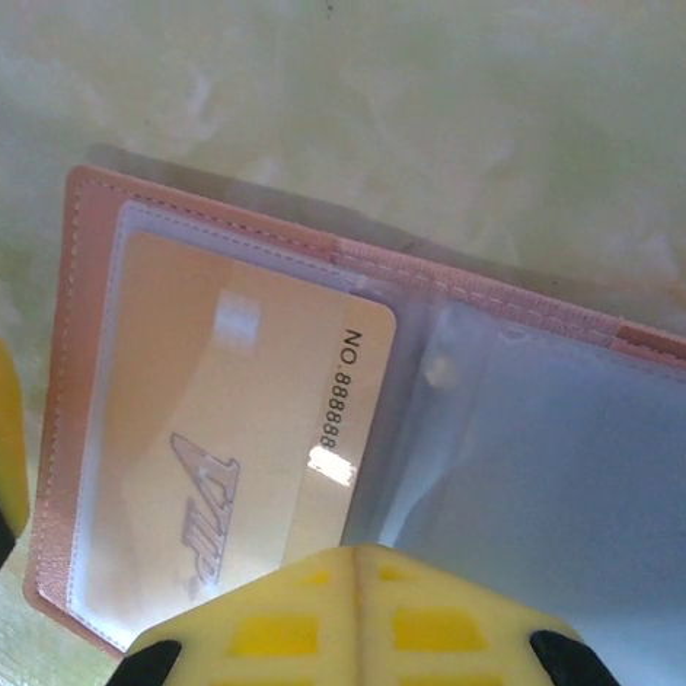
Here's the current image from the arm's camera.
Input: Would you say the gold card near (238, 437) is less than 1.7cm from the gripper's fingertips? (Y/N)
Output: N
